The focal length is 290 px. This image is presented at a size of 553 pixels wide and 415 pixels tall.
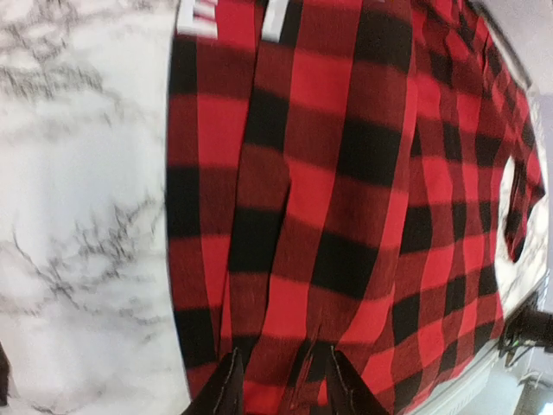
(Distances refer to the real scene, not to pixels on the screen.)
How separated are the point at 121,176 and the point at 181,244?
5.0 centimetres

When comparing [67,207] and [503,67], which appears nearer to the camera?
[67,207]

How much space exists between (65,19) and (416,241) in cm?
30.3

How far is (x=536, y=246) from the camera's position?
1.351 feet

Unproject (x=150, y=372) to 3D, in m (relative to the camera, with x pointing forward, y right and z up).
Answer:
(0.148, -0.080, -0.097)

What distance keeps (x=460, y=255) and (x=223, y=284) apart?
0.787ft

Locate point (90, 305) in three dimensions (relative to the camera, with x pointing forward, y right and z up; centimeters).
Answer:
(13.4, -10.7, -5.2)

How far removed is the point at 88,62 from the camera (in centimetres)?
12.6

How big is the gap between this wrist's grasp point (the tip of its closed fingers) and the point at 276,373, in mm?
94

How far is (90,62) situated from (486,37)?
0.47 meters

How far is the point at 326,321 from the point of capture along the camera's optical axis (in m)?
0.18

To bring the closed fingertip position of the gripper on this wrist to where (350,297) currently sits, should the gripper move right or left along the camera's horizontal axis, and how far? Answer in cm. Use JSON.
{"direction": "right", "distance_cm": 4.4}

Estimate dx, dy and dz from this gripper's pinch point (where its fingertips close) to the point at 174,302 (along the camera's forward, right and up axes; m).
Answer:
(0.055, -0.060, 0.004)

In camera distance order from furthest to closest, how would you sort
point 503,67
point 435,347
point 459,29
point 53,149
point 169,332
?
point 503,67 > point 459,29 > point 435,347 > point 169,332 > point 53,149

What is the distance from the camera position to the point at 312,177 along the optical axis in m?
0.18

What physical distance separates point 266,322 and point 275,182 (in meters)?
0.08

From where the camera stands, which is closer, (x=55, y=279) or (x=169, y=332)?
(x=55, y=279)

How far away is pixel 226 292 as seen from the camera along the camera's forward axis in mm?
158

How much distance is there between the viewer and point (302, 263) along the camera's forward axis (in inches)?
7.01

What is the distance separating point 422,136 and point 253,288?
0.620 ft

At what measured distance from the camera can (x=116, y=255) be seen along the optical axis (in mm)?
140

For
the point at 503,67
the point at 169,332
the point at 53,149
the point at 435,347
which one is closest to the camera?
the point at 53,149

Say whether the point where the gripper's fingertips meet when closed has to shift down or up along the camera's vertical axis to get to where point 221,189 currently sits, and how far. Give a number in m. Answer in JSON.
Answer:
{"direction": "up", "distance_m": 0.066}

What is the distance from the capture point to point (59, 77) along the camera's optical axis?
0.12 m

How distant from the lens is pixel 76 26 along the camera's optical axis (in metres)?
0.12

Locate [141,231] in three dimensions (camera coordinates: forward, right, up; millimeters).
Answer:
(146, -77, -10)

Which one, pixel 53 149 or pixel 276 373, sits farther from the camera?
pixel 276 373
